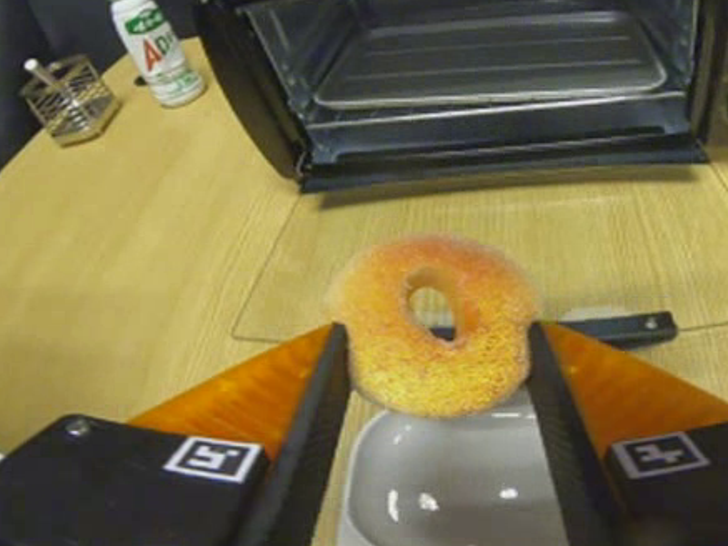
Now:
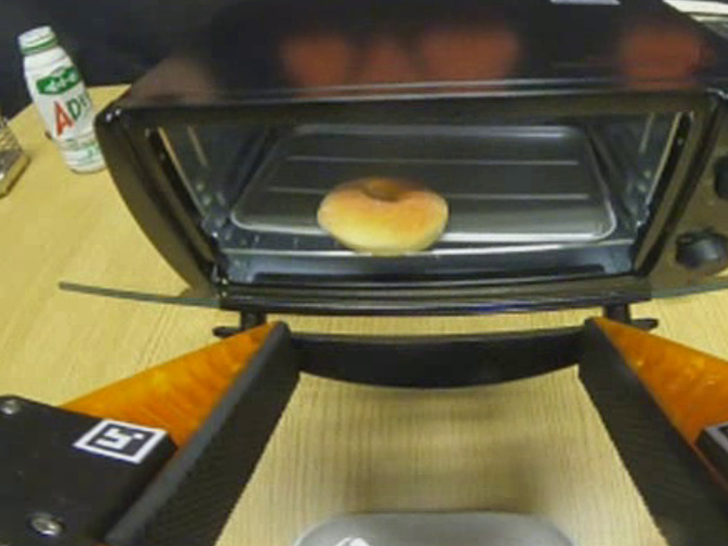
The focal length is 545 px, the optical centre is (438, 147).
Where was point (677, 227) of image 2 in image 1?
[721, 77]
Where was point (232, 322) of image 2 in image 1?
[313, 207]
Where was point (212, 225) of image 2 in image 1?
[297, 106]
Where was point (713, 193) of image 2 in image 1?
out of view
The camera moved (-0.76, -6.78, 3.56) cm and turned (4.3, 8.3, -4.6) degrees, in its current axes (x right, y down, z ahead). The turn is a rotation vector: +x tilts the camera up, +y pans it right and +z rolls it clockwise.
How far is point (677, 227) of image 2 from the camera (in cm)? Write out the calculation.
Match in image 1: (721, 77)
Lens distortion: too large to triangulate
Depth by eye ~ 28.6 cm
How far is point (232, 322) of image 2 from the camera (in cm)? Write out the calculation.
Match in image 1: (313, 207)
Lens distortion: too large to triangulate
Depth by eye ~ 33.8 cm
